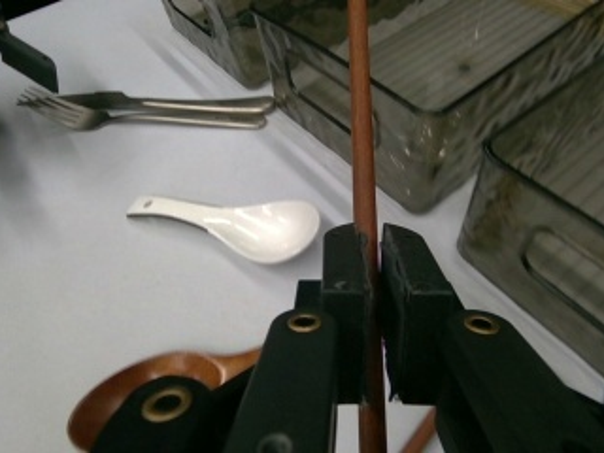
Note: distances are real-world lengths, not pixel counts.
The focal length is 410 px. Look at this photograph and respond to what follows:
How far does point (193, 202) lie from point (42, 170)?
0.144 metres

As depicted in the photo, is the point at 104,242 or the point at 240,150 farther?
the point at 240,150

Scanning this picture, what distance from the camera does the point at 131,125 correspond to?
1.080 ft

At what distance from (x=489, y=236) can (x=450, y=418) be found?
134mm

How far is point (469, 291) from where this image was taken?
20.5cm

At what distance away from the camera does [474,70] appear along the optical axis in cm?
30.3

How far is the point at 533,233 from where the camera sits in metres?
0.158

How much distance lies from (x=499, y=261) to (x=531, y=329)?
3.7 cm

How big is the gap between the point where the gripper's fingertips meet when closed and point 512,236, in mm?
94

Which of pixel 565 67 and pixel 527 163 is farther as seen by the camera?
pixel 565 67

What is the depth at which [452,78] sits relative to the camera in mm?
301

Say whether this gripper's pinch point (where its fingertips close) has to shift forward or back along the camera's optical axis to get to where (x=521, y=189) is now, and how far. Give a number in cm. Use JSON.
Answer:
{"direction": "forward", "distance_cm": 3.7}

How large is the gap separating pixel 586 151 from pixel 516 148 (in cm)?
9.9

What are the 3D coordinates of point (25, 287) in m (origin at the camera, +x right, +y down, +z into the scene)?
(-0.165, 0.037, 0.255)

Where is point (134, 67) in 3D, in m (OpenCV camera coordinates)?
(-0.150, -0.144, 0.378)

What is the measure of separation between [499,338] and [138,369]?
7.09 inches

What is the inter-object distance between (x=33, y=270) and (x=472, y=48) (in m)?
0.351

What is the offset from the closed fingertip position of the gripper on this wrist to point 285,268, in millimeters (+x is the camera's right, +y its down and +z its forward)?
(-25, 17, 120)

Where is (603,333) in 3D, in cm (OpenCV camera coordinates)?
(12.1, 4.3, 15.6)

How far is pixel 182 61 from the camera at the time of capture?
1.218 feet

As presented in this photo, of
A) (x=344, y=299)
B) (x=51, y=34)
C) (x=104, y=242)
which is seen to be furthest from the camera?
(x=51, y=34)

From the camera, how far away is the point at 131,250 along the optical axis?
257 millimetres

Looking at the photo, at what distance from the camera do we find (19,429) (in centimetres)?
20.5

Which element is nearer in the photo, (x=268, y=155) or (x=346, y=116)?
(x=346, y=116)

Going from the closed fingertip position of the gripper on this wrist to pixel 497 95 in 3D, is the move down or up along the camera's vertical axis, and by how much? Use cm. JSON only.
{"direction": "up", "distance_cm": 7.1}

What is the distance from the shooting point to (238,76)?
1.088 feet

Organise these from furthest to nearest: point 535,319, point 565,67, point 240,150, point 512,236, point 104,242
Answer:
point 240,150 > point 104,242 > point 565,67 > point 535,319 > point 512,236
